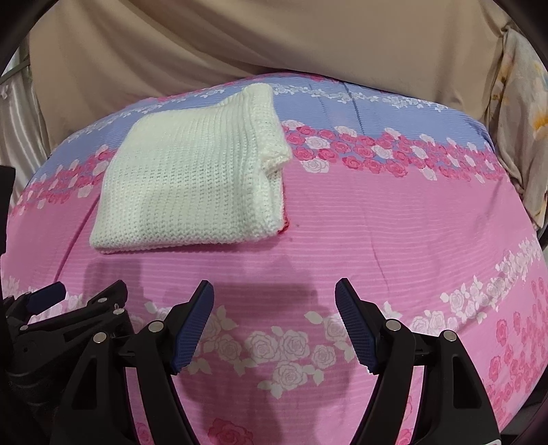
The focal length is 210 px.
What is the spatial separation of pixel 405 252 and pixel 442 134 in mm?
382

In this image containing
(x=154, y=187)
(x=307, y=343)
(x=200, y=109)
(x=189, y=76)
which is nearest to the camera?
(x=307, y=343)

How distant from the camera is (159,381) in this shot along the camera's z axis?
46mm

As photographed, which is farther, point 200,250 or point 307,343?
point 200,250

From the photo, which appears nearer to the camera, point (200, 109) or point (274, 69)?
point (200, 109)

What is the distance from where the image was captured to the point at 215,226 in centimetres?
16.2

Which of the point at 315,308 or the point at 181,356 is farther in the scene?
the point at 315,308

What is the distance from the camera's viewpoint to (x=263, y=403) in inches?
4.84

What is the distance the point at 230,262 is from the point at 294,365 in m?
0.105

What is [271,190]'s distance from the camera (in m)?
0.163

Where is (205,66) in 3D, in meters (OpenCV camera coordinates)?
(-0.180, -0.421, 0.403)

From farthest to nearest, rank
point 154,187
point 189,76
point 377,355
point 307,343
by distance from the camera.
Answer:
point 189,76 > point 154,187 > point 307,343 > point 377,355

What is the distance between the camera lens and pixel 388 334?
68mm

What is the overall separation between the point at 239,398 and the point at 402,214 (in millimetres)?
253

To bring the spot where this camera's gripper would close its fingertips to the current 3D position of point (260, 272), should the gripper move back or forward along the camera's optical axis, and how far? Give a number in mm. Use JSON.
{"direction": "forward", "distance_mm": 56}

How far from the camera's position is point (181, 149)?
0.191 meters

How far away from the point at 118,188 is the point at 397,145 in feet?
1.335

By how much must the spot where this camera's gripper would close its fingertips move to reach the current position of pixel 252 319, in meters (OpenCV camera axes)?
(-0.020, 0.036, 0.033)

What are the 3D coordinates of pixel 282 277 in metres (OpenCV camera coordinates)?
(0.006, 0.041, 0.182)

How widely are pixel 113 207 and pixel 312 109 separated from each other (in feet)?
1.191

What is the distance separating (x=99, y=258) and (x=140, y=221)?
0.325 feet

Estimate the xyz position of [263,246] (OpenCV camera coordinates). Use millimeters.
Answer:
(-11, 15, 199)

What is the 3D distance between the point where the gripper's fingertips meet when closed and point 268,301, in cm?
4.8

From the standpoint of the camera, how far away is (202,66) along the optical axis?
1.322 feet

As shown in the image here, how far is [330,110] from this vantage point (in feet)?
1.162

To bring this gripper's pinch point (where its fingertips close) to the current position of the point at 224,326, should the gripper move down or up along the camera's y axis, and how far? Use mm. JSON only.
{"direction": "down", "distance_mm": 42}

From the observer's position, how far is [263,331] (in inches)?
6.17
